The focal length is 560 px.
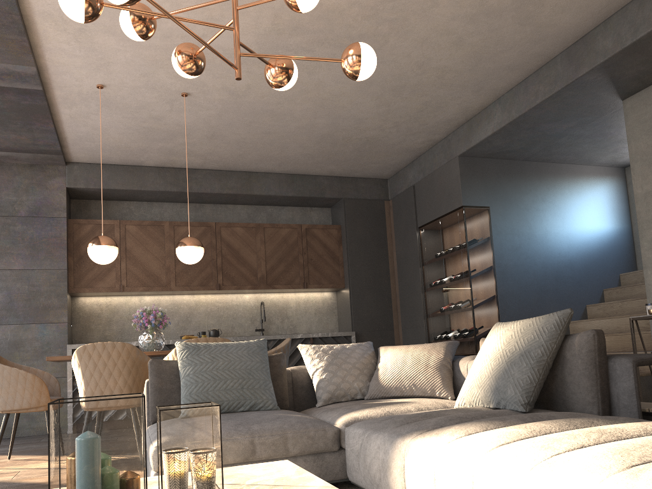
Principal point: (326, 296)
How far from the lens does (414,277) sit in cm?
713

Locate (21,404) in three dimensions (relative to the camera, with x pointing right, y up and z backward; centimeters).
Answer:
(-221, -79, -408)

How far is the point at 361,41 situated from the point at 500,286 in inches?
121

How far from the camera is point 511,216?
6.32 meters

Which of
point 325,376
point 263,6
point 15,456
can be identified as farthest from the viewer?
point 15,456

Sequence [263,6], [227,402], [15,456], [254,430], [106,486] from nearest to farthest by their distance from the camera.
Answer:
[106,486], [254,430], [227,402], [263,6], [15,456]

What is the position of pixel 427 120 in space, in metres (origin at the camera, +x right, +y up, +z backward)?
(1.07, 1.85, -5.91)

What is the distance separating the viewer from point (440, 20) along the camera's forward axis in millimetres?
4147

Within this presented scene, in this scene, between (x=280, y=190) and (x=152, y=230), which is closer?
(x=152, y=230)

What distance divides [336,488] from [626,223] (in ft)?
22.1

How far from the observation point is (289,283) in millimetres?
7307

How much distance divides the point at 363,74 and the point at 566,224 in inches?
177

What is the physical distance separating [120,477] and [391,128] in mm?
5441

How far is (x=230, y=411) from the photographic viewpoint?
2952mm

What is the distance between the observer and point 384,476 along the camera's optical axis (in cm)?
214

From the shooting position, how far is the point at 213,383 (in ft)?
9.73

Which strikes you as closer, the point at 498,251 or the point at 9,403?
the point at 9,403

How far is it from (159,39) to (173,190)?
280cm

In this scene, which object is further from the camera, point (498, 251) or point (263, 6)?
point (498, 251)

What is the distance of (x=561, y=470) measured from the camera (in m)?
1.34

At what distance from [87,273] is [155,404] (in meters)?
4.01

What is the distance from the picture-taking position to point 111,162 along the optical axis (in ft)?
21.6

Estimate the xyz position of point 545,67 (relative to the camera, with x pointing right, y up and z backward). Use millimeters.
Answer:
(1904, 1981, -4882)
